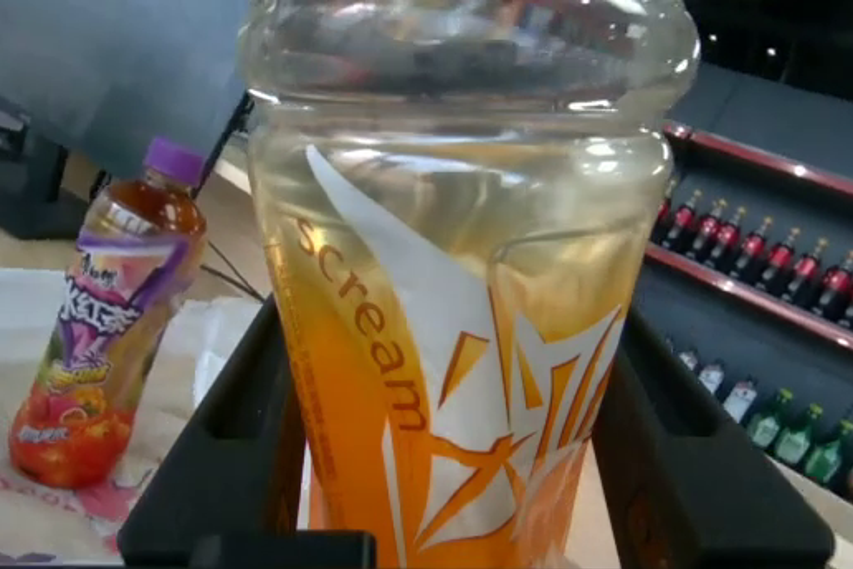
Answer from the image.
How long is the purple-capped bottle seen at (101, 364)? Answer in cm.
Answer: That's around 22.1 cm.
